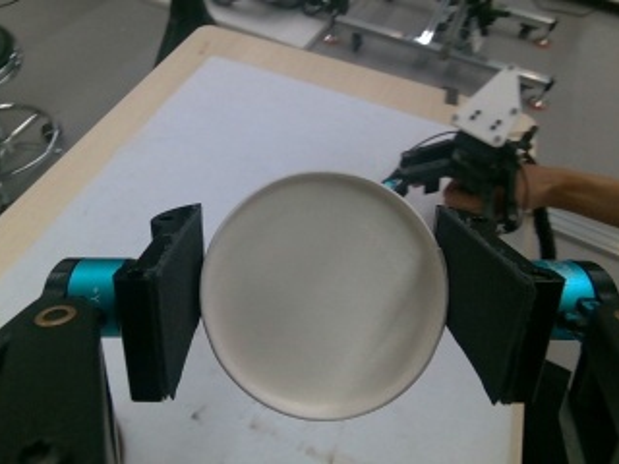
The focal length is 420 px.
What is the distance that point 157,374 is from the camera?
75 mm

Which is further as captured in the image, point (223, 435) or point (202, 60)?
point (202, 60)

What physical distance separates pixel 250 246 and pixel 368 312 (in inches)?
1.19

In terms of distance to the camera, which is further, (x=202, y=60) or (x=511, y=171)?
(x=202, y=60)

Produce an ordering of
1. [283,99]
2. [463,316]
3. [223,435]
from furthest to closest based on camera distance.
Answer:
1. [283,99]
2. [223,435]
3. [463,316]

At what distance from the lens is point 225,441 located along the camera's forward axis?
34.4 centimetres

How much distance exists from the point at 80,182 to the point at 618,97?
2153 mm

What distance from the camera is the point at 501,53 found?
1.975m

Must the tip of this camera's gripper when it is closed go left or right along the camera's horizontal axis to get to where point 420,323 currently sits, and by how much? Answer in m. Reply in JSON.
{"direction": "right", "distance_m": 0.022}

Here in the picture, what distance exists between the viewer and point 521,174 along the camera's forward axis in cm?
41.9

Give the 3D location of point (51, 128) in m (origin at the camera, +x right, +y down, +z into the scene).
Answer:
(-0.840, -0.337, 1.304)

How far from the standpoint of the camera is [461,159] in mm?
426

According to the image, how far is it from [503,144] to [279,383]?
36.6cm

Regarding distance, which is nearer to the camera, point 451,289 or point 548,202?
point 451,289

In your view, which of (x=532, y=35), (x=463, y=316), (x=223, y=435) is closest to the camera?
(x=463, y=316)

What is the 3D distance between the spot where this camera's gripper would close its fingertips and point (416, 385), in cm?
32.7

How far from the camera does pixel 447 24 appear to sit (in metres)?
1.853

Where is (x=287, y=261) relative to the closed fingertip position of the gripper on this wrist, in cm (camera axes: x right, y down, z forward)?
(-0.7, -0.1, -2.0)

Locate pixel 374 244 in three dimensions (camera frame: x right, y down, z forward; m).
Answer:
(0.014, 0.003, 0.096)

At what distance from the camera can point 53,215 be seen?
47.1 centimetres

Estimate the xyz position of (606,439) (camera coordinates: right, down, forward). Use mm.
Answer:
(45, 31, 66)

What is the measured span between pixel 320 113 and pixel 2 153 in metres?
1.084

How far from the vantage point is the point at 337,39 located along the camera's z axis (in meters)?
1.915

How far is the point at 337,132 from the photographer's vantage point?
0.590 meters

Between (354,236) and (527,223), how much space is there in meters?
0.521

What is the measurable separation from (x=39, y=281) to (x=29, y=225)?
0.094m

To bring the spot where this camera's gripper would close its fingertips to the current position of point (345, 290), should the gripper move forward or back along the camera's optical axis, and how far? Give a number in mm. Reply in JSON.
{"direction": "back", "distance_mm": 19}
